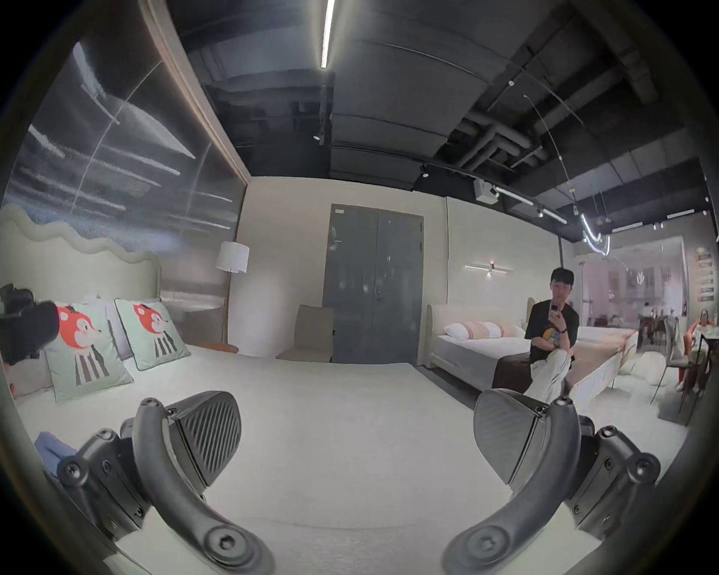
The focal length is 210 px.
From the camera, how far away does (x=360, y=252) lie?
117.57 inches

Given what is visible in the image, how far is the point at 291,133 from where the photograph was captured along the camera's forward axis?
2924 mm

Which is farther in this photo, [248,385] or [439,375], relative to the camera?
[439,375]

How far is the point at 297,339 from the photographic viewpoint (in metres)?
1.967

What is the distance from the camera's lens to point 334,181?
299.6cm

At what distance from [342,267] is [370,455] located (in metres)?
2.603

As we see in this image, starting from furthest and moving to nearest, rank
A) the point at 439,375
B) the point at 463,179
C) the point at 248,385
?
1. the point at 463,179
2. the point at 439,375
3. the point at 248,385

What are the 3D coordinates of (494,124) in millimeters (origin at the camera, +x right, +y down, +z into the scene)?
(1954, -2391, 2055)

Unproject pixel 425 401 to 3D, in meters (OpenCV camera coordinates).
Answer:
(0.285, 0.484, 0.803)

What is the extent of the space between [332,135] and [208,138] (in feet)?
4.662

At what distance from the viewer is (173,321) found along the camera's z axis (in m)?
1.441

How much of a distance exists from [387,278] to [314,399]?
239.7 centimetres

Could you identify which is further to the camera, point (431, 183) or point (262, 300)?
point (431, 183)

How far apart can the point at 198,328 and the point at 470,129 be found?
14.628ft

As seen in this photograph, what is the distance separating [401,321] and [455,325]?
0.773 meters

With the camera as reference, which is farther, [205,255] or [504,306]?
[504,306]

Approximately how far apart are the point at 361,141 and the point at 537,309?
8.188 ft

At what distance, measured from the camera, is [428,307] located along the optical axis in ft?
9.980

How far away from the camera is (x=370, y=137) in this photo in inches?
81.28

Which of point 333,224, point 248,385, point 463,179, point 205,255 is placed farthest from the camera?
point 463,179

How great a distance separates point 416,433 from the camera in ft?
1.843

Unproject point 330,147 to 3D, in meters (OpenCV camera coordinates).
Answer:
(-0.395, -1.893, 2.439)

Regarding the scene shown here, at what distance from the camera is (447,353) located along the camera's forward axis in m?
2.418
